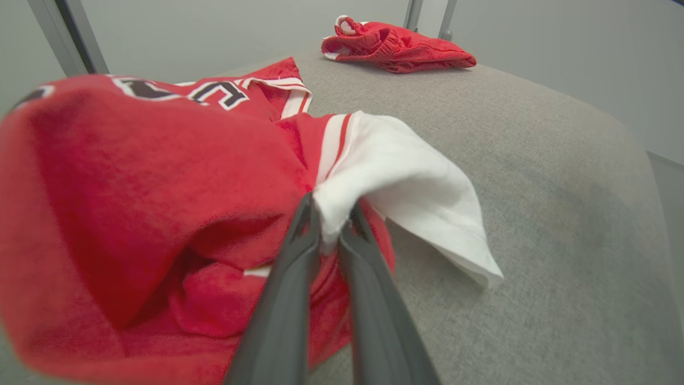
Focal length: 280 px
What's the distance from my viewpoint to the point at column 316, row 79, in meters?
About 0.298 m from the camera.
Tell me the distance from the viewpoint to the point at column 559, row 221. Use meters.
I'd say 0.193 m.
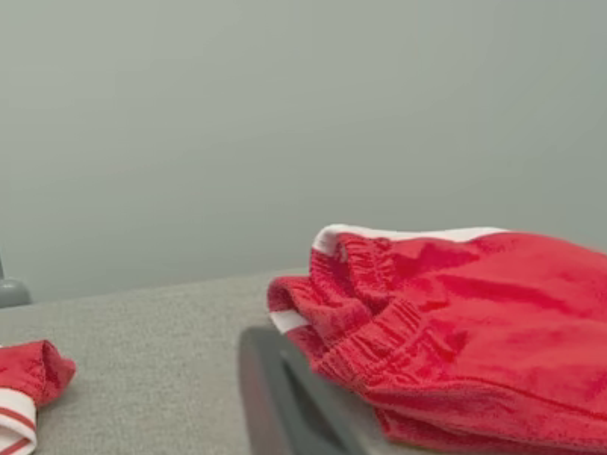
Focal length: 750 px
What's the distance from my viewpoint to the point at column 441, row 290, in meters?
About 0.360 m from the camera.
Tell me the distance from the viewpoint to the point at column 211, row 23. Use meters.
I'd say 0.640 m.
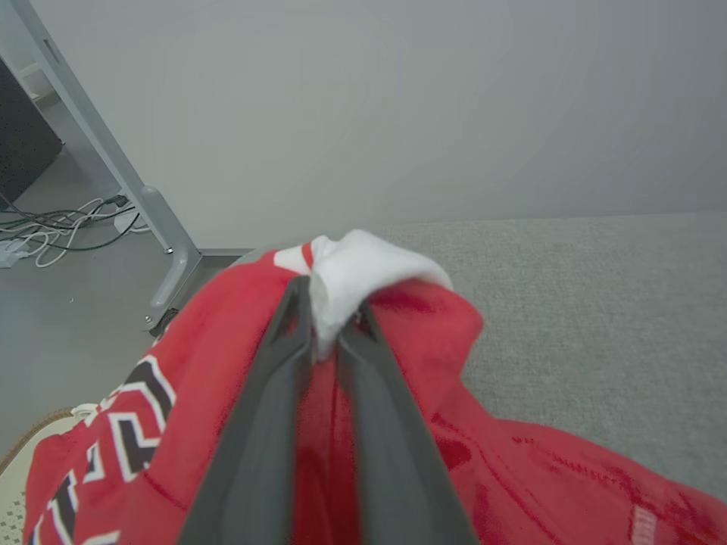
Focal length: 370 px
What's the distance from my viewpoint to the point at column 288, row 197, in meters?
About 0.621 m from the camera.
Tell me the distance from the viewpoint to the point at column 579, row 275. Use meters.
I'd say 0.217 m.
